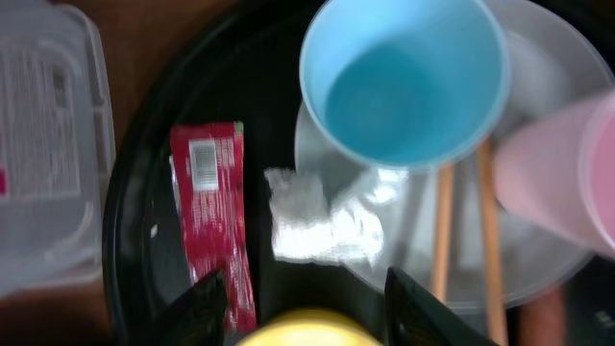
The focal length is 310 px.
### Left/right offset of the round black tray at (229, 82) with respect to the end effector? In cm, please.
Left: 5.4 centimetres

### To center the gripper on the plate at (560, 70), go left or right?
Right

### How far ahead of the fingertips is the plate at (560, 70), measured along the gripper's pointing direction? In cm, please.
About 12.5 centimetres

### How far sideways must you move the gripper to be aligned with the chopstick at (496, 311)? In cm, please.
Right: 10.9 centimetres

### I need the approach-axis distance from the fingertips to the round black tray at (229, 82). In cm, please.
About 14.9 centimetres

### How far should I advance the hand so its fingertips are level with the chopstick at (496, 311)? In cm, please.
About 5.4 centimetres

### Teleop check: in the wrist view, should I jog up or down to line up with the chopstick at (496, 311), and how far? In cm, please.
Down: 7.7 centimetres

